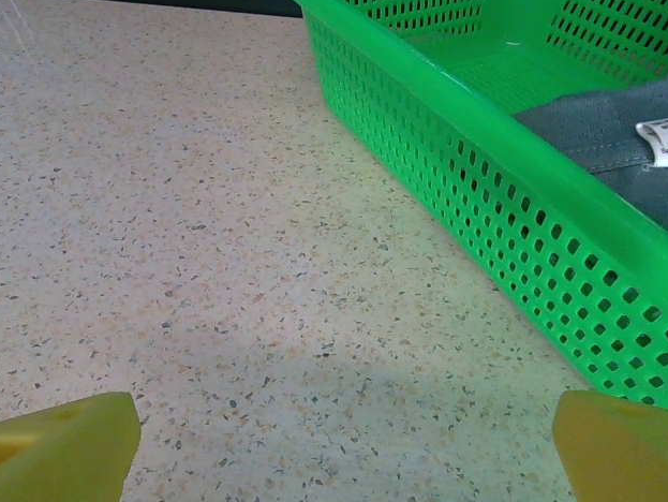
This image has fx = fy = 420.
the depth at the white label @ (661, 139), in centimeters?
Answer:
It's 12.4 centimeters away.
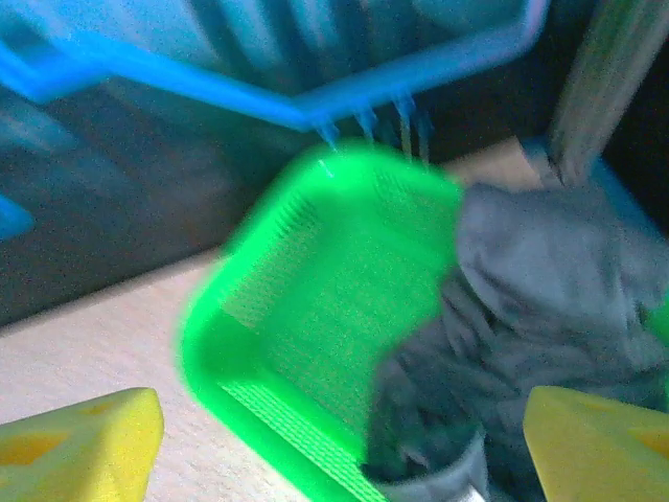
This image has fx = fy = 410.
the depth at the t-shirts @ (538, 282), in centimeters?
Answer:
It's 29.9 centimeters away.
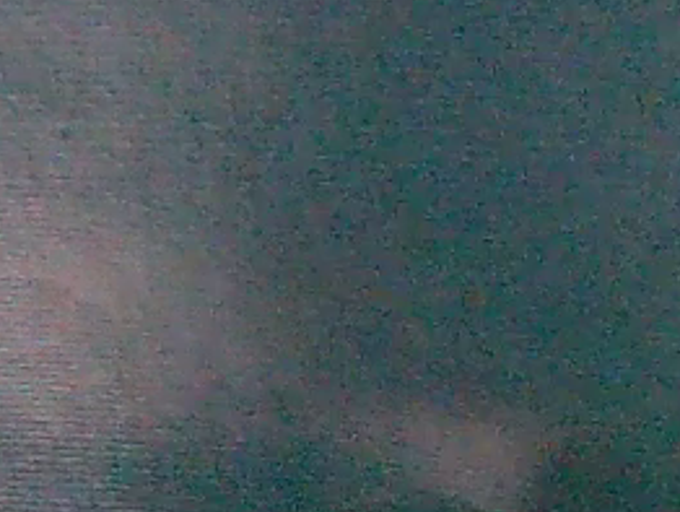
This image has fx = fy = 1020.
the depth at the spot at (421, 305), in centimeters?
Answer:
It's 8.9 centimeters away.
